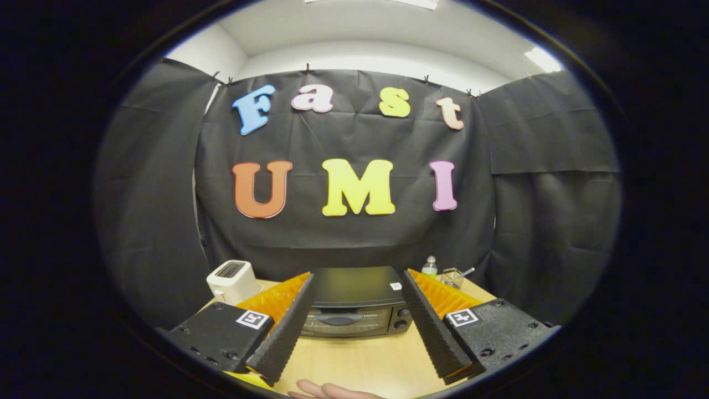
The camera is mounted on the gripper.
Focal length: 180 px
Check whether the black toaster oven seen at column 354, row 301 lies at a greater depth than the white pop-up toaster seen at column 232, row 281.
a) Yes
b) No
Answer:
b
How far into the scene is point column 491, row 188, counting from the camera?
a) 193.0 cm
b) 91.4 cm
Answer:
b
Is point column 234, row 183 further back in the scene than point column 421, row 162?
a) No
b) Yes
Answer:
a
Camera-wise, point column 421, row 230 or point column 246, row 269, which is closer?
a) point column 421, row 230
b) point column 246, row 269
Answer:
b
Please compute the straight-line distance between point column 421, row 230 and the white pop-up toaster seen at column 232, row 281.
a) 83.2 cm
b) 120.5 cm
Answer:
a
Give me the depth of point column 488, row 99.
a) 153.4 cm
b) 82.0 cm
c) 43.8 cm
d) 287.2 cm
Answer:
b
